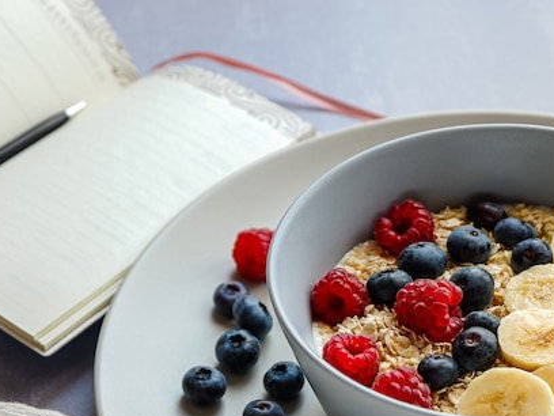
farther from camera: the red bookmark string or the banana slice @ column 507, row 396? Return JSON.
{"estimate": "red bookmark string"}
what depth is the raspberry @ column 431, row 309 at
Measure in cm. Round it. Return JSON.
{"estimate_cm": 53}
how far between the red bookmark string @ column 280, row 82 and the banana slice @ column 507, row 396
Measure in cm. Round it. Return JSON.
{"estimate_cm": 28}
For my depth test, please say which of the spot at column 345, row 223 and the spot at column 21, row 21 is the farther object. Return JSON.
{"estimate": "spot at column 21, row 21"}
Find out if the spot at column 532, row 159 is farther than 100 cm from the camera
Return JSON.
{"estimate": false}
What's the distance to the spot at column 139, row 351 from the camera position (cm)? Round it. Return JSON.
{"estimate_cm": 57}
